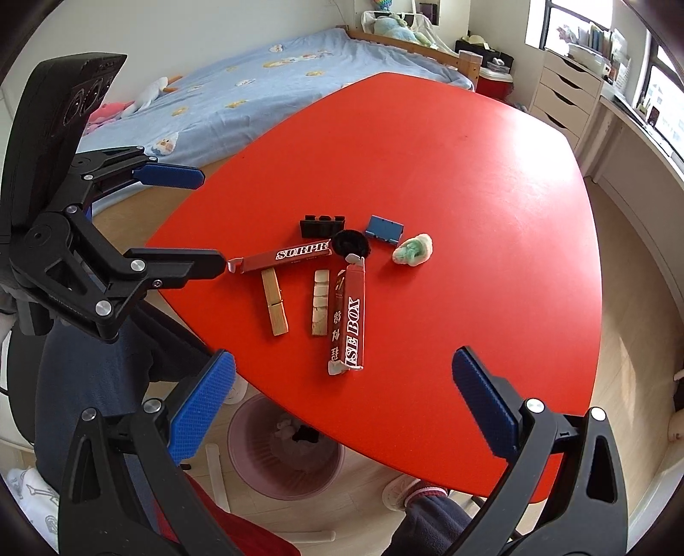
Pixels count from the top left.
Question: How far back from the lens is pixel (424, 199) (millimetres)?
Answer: 273

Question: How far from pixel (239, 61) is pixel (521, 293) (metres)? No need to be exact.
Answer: 1.67

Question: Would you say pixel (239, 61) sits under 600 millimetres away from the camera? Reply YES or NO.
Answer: NO

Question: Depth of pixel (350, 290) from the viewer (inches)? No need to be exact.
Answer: 8

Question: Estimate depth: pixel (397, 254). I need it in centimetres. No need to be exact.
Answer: 22

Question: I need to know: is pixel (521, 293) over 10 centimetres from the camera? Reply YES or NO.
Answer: YES

